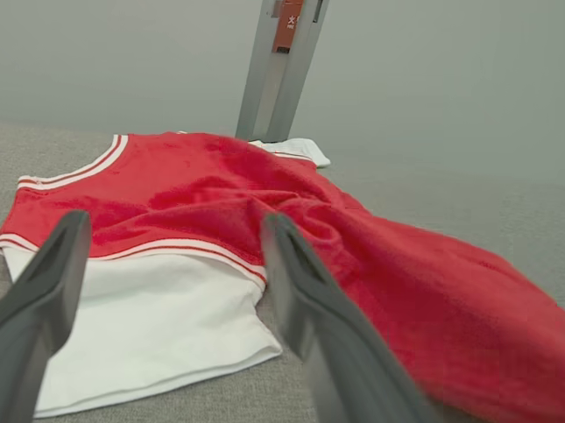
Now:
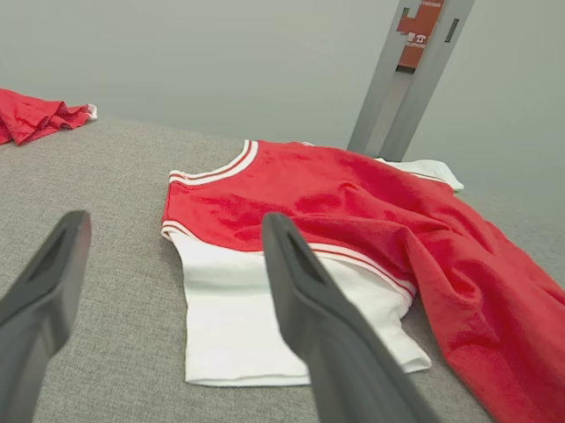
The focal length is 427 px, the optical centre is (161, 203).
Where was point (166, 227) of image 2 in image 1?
[1, 242]
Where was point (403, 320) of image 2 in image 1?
[257, 307]
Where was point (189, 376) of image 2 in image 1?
hidden
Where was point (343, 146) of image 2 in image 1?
[228, 128]
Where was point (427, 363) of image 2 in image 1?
[278, 350]
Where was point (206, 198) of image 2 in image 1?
[58, 203]
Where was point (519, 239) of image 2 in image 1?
[376, 207]
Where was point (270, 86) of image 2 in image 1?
[152, 75]
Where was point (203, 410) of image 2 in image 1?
out of view
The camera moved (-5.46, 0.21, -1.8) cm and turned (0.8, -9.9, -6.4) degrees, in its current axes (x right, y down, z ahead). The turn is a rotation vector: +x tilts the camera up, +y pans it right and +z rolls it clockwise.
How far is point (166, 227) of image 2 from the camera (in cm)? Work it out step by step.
In image 1: (1, 242)
Lens distortion: small
Without the rotation = (1, 242) rotated by (-0.8, 9.9, 6.4) degrees = (77, 233)
Shift in x = 77 − 166 = -89 px
Pixels from centre = 77 − 161 = -84 px
Depth = (focal length × move right − pixels from centre × move ahead) / shift = (427 × (-5.46) − (-84) × (-1.8)) / (-89) = (-2331.42 − 151.2) / (-89) = -2482.62 / (-89) = 27.9 cm
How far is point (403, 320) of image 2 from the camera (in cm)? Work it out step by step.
In image 1: (257, 307)
Lens distortion: small
Without the rotation = (257, 307) rotated by (-0.8, 9.9, 6.4) degrees = (325, 334)
Shift in x = 325 − 403 = -78 px
Pixels from centre = 325 − 161 = 164 px
Depth = (focal length × move right − pixels from centre × move ahead) / shift = (427 × (-5.46) − 164 × (-1.8)) / (-78) = (-2331.42 − (-295.2)) / (-78) = -2036.22 / (-78) = 26.1 cm
